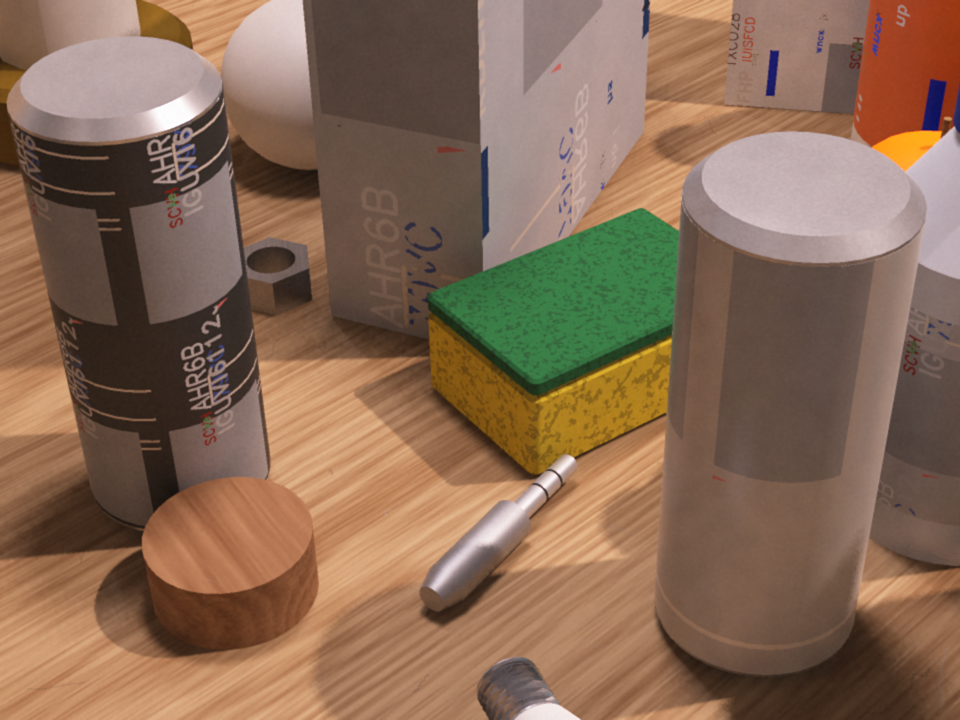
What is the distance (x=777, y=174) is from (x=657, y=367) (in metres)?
0.138

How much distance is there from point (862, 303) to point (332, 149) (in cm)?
21.4

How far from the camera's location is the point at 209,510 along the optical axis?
42.9 centimetres

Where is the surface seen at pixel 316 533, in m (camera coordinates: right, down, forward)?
(-0.047, 0.050, 0.451)

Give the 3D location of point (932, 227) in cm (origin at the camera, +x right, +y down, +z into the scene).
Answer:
(11.2, -3.3, 38.8)

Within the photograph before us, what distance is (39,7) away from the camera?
59.7 centimetres

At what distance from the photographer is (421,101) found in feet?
1.545

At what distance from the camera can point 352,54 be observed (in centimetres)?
47.1

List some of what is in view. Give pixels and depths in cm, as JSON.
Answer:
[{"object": "cylinder", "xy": [231, 562], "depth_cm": 41.2}, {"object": "sponge", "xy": [561, 340], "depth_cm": 46.2}]

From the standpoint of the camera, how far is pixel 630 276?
0.488 metres

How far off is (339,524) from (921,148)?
220mm

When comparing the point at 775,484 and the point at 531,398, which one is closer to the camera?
the point at 775,484

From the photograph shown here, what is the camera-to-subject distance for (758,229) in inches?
12.91

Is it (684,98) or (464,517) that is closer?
(464,517)

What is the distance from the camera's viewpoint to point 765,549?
37.3 cm

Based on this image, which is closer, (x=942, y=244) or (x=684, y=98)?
(x=942, y=244)

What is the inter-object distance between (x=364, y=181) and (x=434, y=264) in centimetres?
3.5

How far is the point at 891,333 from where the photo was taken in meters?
0.344
